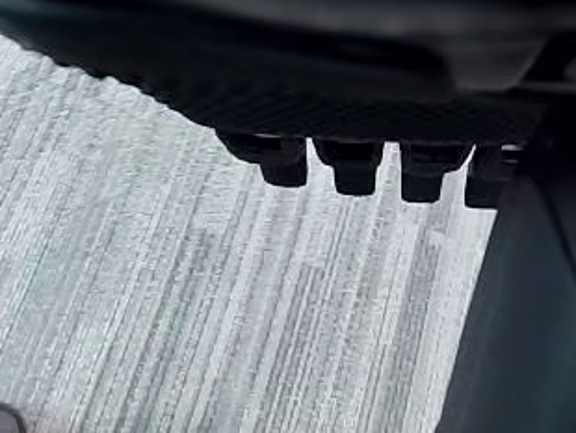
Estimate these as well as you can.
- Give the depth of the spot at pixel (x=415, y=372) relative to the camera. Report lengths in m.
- 0.578 m
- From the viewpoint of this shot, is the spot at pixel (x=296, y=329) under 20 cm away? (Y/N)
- N
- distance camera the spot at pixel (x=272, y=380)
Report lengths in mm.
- 559 mm
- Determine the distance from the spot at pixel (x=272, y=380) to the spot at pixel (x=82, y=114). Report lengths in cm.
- 32.2 cm
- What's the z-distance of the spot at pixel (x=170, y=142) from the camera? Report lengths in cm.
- 61.5 cm
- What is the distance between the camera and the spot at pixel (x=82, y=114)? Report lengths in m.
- 0.614 m
